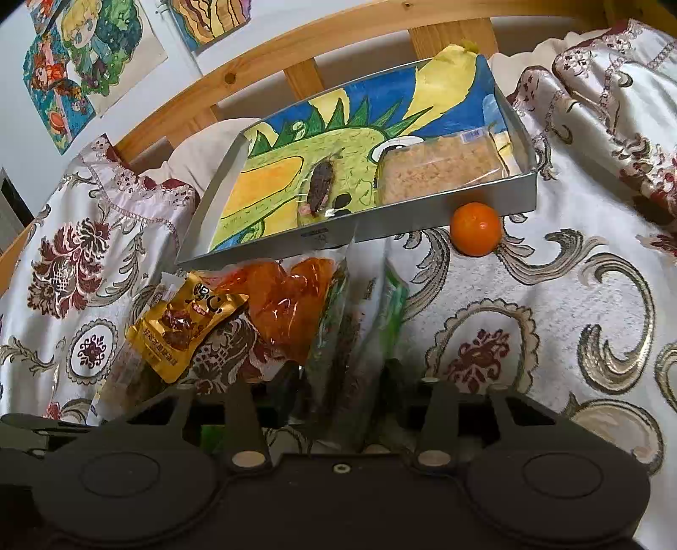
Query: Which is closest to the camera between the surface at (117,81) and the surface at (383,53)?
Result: surface at (383,53)
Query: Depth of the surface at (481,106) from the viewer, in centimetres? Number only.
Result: 25.1
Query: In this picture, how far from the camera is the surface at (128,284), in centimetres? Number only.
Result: 32.3
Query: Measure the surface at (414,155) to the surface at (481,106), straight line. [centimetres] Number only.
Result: 10.3
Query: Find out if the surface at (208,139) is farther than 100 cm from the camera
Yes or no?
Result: No
